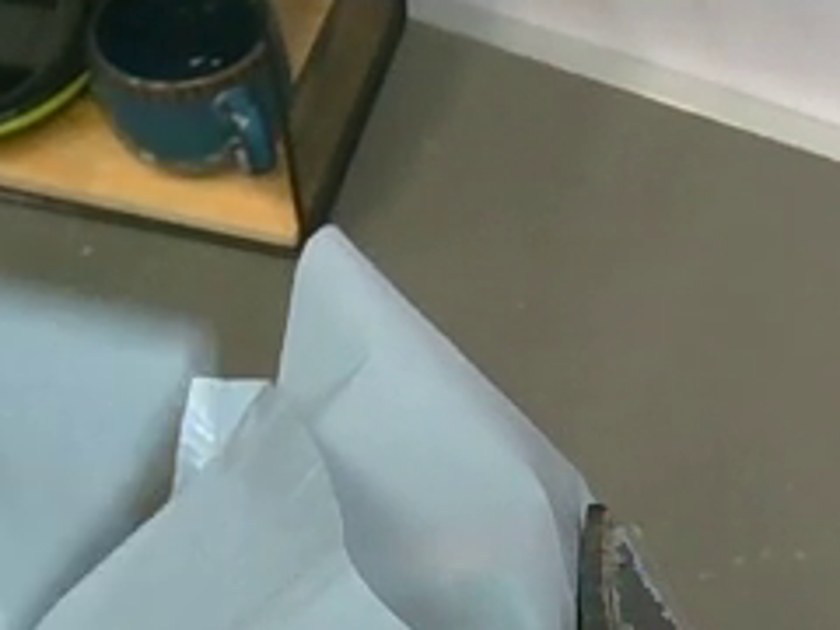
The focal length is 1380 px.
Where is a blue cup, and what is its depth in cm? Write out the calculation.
Location: (183, 68)
Edges: (92, 77), (271, 77)
Apparent size = 271 - 92 = 179 px
Real size: about 7.5 cm
Distance from the camera = focal length * real size / apparent size = 1380 * 7.5 / 179 = 57.8 cm
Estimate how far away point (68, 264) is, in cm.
61.1
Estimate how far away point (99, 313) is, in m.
0.60
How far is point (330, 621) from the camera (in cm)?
11.1
